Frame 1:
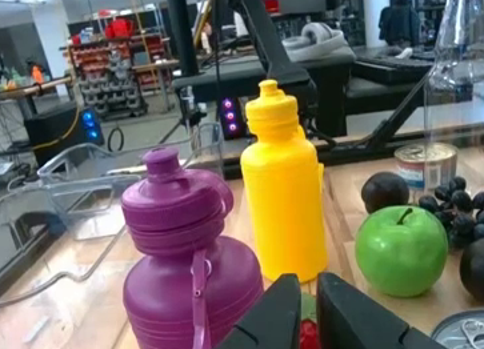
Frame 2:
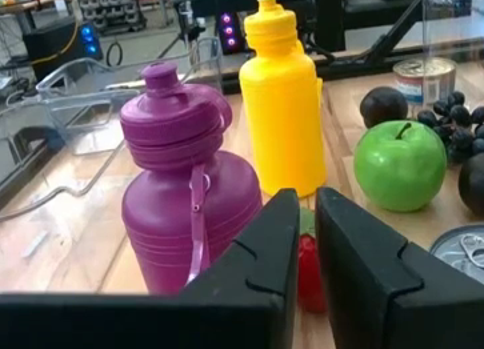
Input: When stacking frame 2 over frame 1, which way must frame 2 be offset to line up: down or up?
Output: Down
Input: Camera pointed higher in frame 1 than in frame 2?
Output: Yes
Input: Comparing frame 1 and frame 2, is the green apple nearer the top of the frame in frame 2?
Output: Yes
